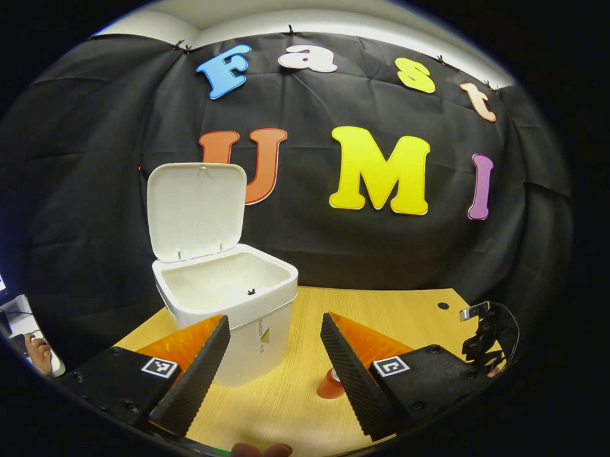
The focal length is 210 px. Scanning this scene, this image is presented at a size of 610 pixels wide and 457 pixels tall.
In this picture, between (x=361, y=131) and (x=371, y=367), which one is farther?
(x=361, y=131)

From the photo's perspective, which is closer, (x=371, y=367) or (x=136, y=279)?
(x=371, y=367)

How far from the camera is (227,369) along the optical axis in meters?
0.24

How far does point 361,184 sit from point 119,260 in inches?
36.12

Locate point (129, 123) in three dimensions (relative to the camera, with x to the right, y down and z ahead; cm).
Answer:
(-63.1, -46.5, 44.2)

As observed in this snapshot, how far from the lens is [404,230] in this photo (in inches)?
24.73

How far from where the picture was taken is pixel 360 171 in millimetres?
602

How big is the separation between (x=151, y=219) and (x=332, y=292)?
24.50 inches

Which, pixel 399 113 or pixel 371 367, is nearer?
pixel 371 367

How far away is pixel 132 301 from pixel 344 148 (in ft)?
3.41

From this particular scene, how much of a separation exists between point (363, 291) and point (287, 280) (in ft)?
1.66

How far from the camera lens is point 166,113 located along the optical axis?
53.5 cm

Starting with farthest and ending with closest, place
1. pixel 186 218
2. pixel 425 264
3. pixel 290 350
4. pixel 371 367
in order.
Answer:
pixel 425 264 → pixel 290 350 → pixel 186 218 → pixel 371 367

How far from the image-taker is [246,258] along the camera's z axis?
16.13 inches

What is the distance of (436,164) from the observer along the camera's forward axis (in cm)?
57.9

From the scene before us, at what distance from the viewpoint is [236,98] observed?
1.886 feet

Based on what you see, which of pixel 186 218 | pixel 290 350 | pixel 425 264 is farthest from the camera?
pixel 425 264

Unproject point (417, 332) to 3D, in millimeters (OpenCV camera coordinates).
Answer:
(353, 347, 473)

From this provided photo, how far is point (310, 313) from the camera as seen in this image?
571mm

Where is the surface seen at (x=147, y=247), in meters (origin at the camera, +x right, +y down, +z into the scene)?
(-0.629, 0.082, 0.638)

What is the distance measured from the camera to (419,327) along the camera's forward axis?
1.610ft

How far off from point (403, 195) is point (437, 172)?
17.8cm

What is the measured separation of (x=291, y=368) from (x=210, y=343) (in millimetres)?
399
